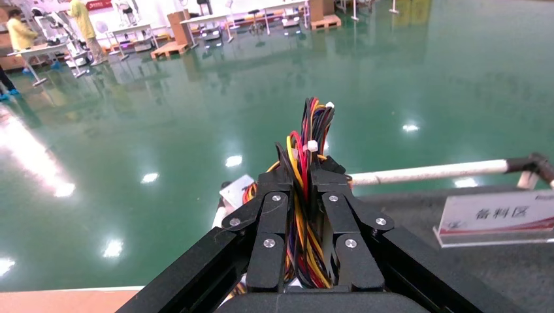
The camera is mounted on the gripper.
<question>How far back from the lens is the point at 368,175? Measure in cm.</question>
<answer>approx. 61.8 cm</answer>
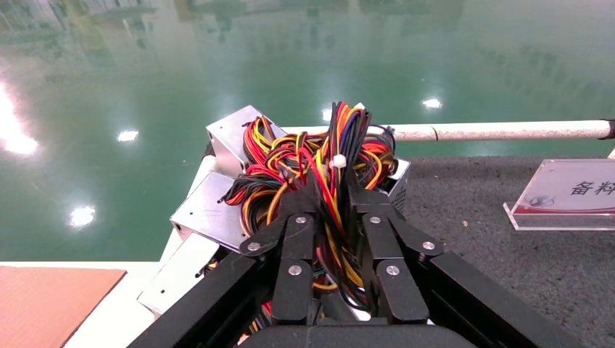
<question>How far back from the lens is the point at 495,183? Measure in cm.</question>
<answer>approx. 48.9 cm</answer>
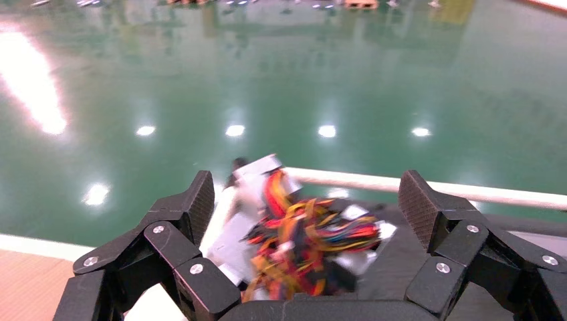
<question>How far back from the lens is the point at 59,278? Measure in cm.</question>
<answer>approx. 40.7 cm</answer>
